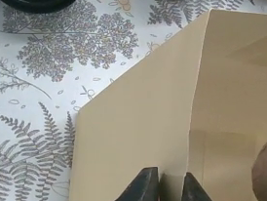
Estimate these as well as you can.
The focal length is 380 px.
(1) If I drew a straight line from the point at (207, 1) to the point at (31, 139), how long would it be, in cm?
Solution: About 24.9 centimetres.
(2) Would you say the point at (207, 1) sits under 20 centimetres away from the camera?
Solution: Nope.
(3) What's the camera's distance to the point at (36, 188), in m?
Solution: About 0.364 metres.
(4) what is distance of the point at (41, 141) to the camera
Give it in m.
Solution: About 0.372 metres.
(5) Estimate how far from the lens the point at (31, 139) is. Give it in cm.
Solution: About 37.0 centimetres.
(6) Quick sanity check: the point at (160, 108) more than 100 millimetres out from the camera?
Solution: Yep.
